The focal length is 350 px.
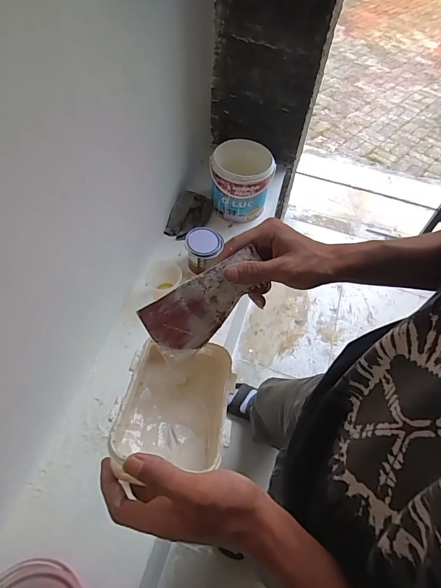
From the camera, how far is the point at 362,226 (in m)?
1.924

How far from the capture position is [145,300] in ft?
3.131

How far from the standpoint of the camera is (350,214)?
1985 millimetres

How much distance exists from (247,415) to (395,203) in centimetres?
170.0

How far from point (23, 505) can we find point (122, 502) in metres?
0.534

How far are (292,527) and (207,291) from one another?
0.200m

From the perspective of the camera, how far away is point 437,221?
1.771 m

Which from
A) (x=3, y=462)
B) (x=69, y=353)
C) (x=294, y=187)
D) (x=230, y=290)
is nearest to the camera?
(x=230, y=290)

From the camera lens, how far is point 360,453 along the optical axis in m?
0.295

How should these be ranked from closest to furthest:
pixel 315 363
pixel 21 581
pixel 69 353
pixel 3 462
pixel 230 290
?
pixel 230 290
pixel 21 581
pixel 3 462
pixel 69 353
pixel 315 363

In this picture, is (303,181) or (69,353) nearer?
(69,353)

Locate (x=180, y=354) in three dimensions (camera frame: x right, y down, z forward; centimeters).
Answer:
(-3.9, 5.6, 36.3)

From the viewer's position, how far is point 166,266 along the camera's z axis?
92.3cm

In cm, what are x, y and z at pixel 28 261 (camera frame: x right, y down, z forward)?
(-46.6, -8.7, 87.0)

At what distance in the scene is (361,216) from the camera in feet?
6.512

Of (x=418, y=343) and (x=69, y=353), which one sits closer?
(x=418, y=343)

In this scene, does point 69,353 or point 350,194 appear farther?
point 350,194

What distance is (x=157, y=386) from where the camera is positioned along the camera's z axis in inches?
15.85

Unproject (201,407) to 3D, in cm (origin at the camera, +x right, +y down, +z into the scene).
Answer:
(-1.9, 11.4, 39.3)

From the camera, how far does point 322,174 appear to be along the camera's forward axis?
2.329m

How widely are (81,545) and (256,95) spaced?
1172 mm

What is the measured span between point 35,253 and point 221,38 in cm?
78.0

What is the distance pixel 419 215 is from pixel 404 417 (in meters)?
2.220
